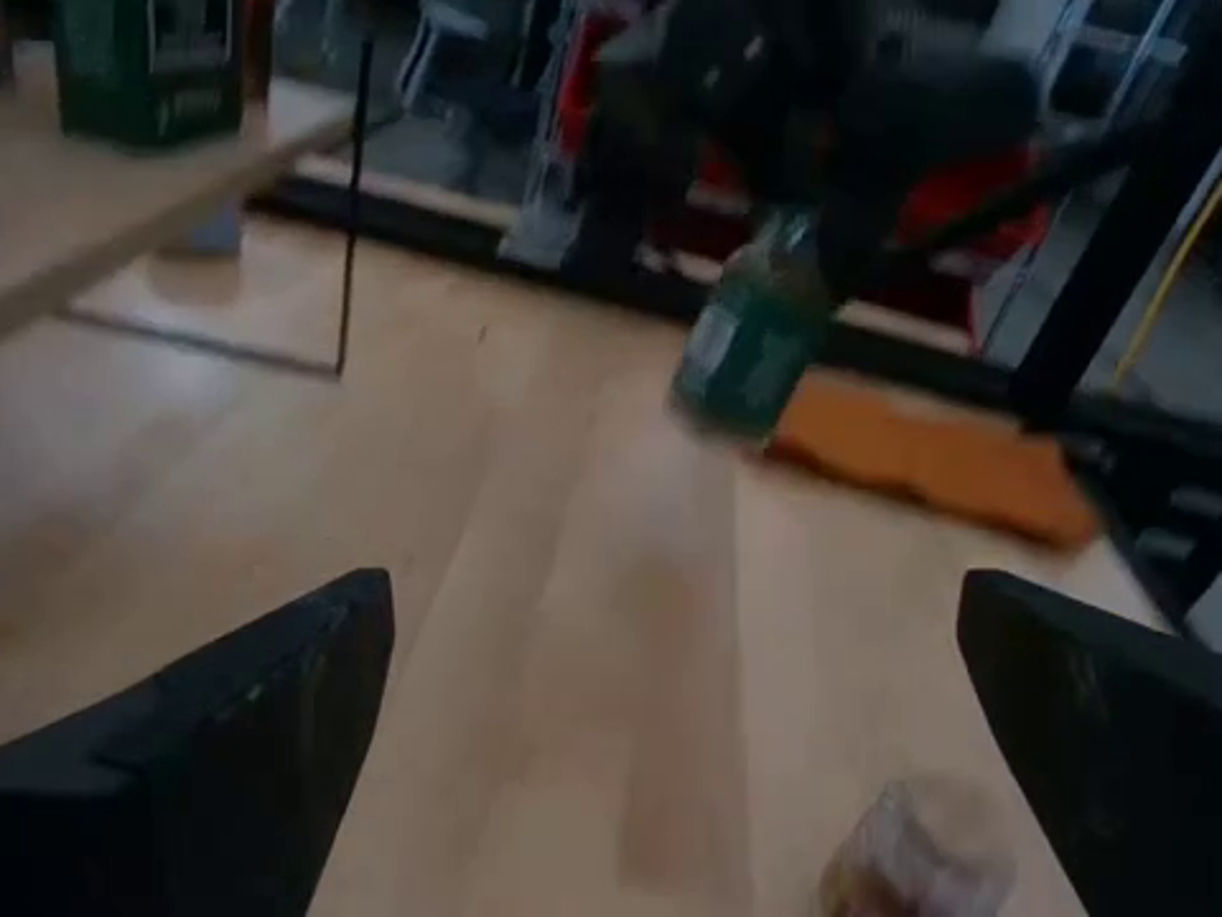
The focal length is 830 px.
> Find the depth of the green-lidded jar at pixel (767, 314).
That's 35.1 cm.
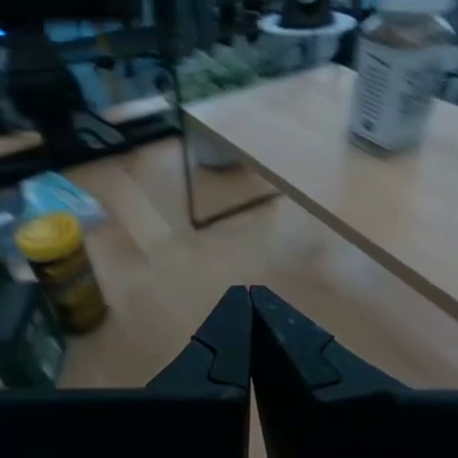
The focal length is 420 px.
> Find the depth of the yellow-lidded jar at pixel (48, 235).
That's 31.9 cm.
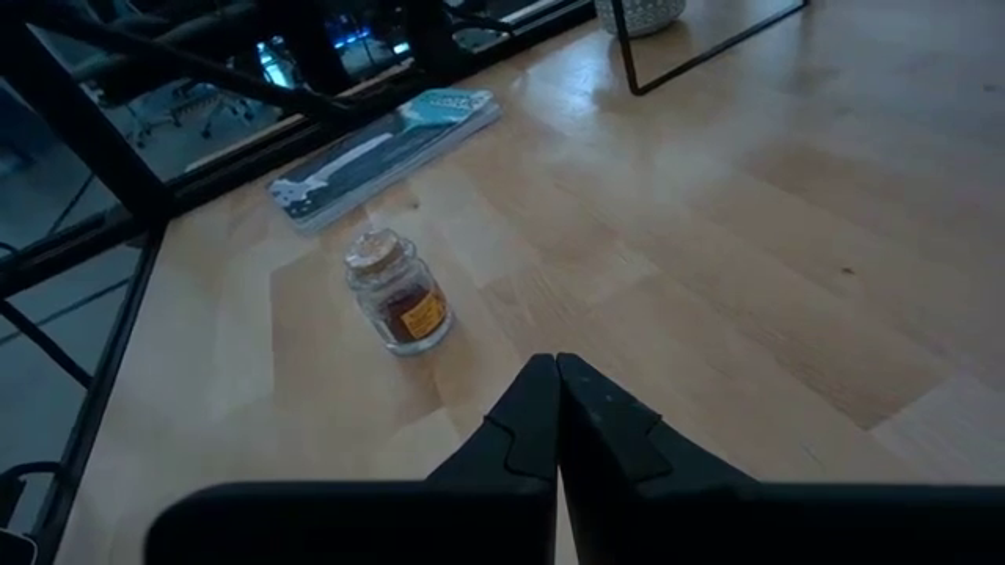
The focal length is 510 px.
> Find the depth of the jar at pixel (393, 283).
That's 25.1 cm.
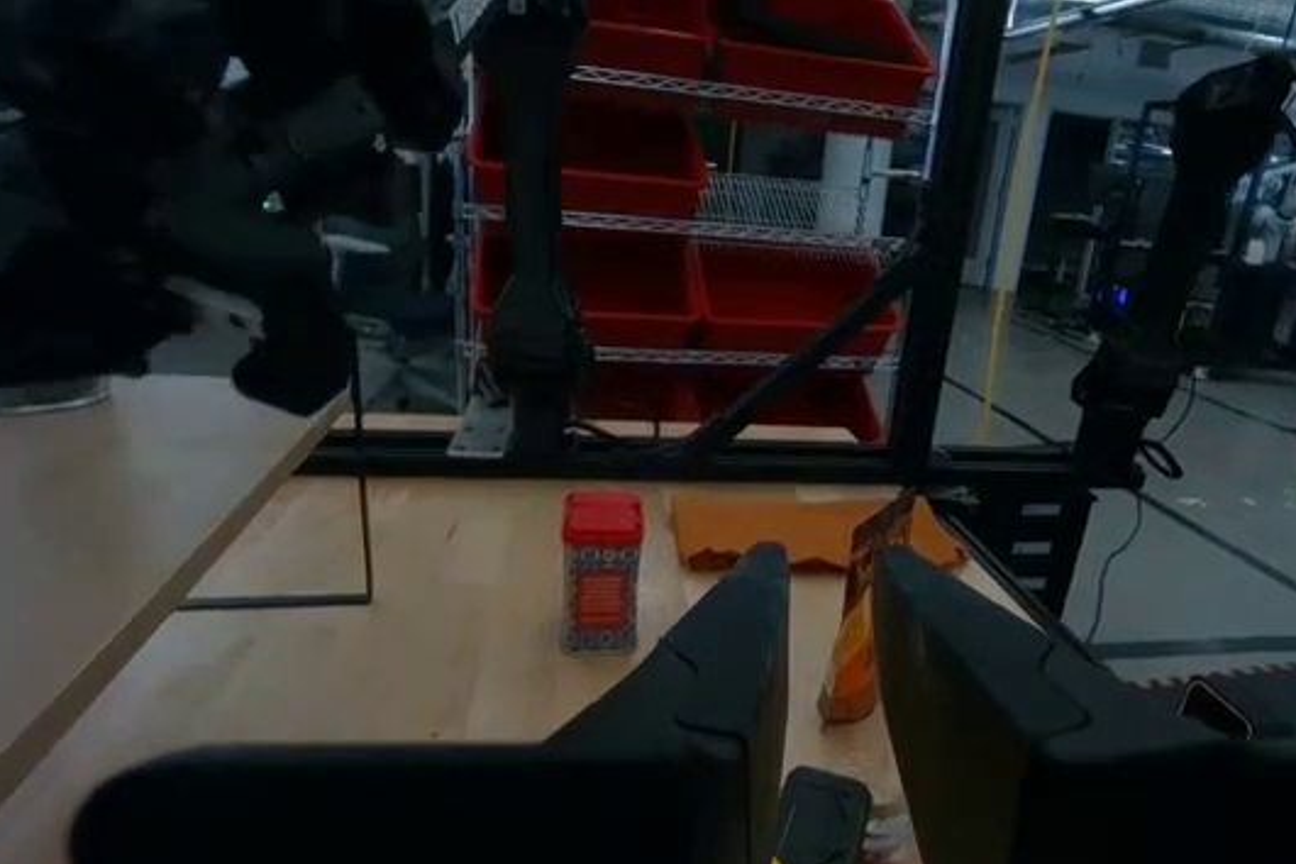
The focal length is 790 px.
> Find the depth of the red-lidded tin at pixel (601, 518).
That's 46.1 cm.
